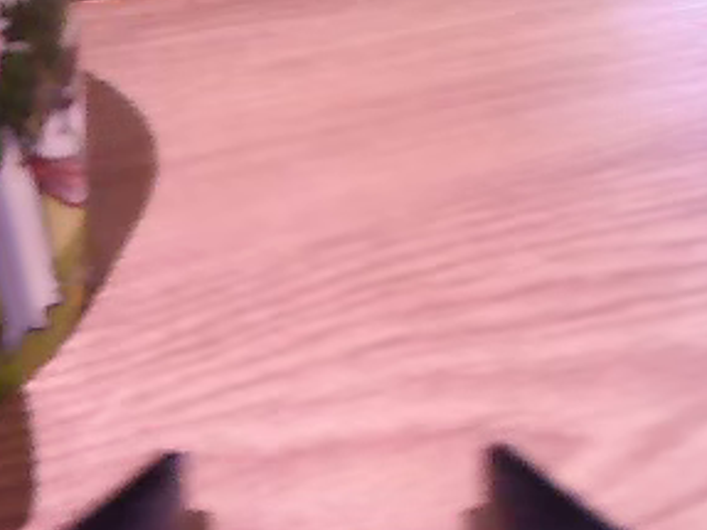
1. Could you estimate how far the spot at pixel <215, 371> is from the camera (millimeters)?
177 millimeters
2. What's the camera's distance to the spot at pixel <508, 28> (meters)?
0.253 meters
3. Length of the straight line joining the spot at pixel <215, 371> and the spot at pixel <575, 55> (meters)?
0.117 meters
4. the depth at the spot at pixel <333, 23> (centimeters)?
25.4 centimeters
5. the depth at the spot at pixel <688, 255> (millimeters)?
200 millimeters
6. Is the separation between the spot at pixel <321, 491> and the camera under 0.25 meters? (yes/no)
yes
